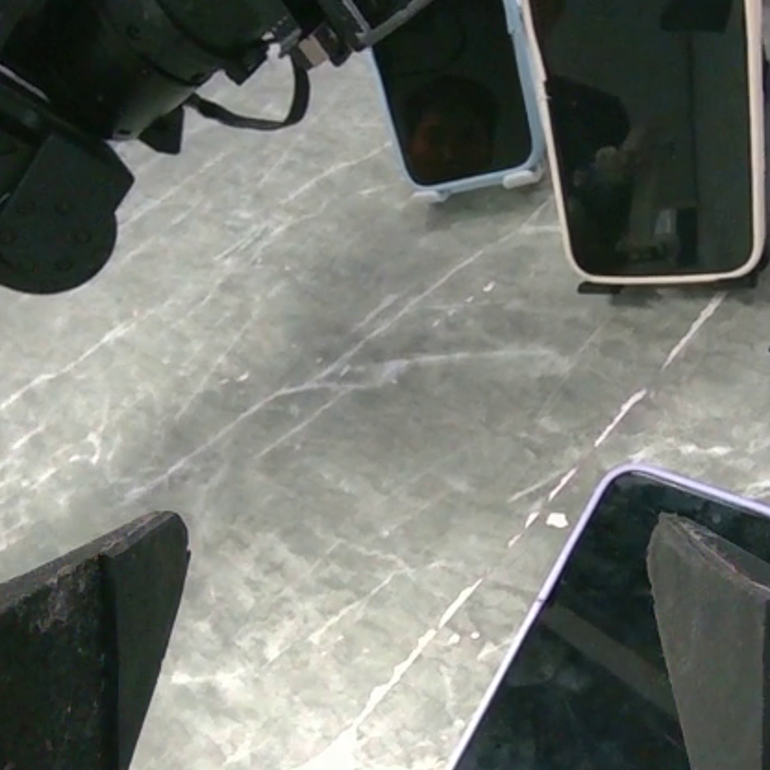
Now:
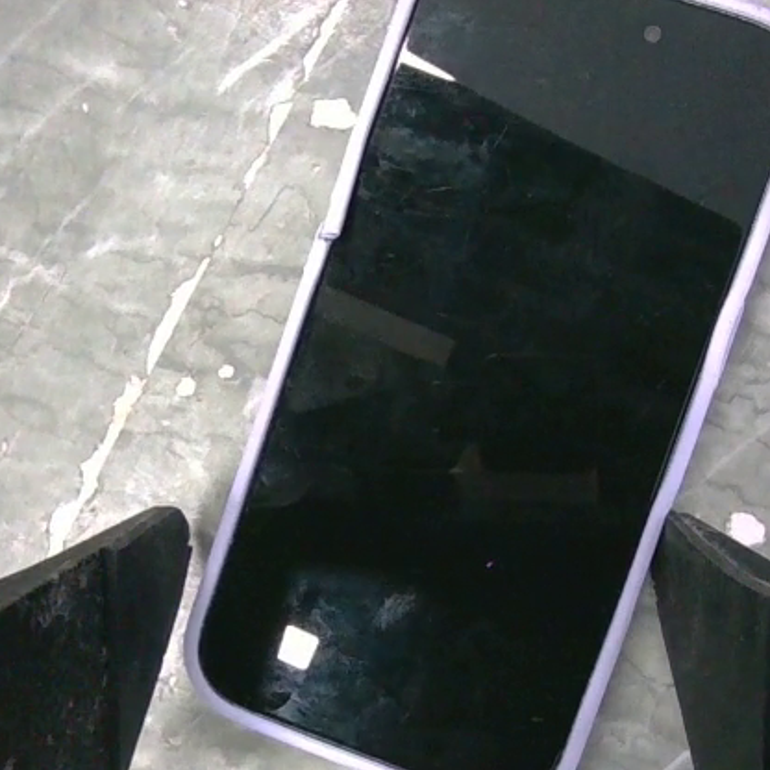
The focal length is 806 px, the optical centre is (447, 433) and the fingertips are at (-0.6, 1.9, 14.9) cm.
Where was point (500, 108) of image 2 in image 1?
[634, 547]
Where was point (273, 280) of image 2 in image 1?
[508, 594]
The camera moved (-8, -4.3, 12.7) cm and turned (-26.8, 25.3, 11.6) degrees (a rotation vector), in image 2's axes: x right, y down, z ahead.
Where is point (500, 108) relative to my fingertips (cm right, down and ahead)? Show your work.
Same point in image 1: (634, 547)
Lens distortion: small
Corrected for the turn = (634, 547) rotated by (26.8, -25.3, -11.6) degrees = (247, 151)
Shift in x = 247 - 500 = -253 px
Pixels from centre = 247 - 447 = -200 px
Depth = (focal length * move right - pixels from centre * move ahead) / shift = (806 * (-8) - (-200) * 12.7) / (-253) = (-6448 - (-2540)) / (-253) = -3908 / (-253) = 15.4 cm
Right of the camera = (x - centre x) * depth / focal length = (500 - 447) * 15.4 / 806 = 1.0 cm
Down from the camera = (y - centre y) * depth / focal length = (108 - 433) * 15.4 / 806 = -6.2 cm
Offset = (right, down, depth) - fingertips = (1.0, -6.2, 15.4) - (-0.6, 1.9, 14.9) = (1.6, -8.1, 0.5) cm
Between the fingers? no
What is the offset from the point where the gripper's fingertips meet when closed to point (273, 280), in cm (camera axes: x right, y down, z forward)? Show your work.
Same point in image 1: (508, 594)
Lens distortion: small
Corrected for the turn = (508, 594) rotated by (26.8, -25.3, -11.6) degrees = (124, 226)
Shift in x = 124 - 273 = -149 px
Pixels from centre = 124 - 447 = -323 px
Depth = (focal length * move right - pixels from centre * move ahead) / shift = (806 * (-8) - (-323) * 12.7) / (-149) = (-6448 - (-4102.1)) / (-149) = -2345.9 / (-149) = 15.7 cm
Right of the camera = (x - centre x) * depth / focal length = (273 - 447) * 15.7 / 806 = -3.4 cm
Down from the camera = (y - centre y) * depth / focal length = (280 - 433) * 15.7 / 806 = -3.0 cm
Offset = (right, down, depth) - fingertips = (-3.4, -3.0, 15.7) - (-0.6, 1.9, 14.9) = (-2.8, -4.9, 0.8) cm
Between the fingers? no
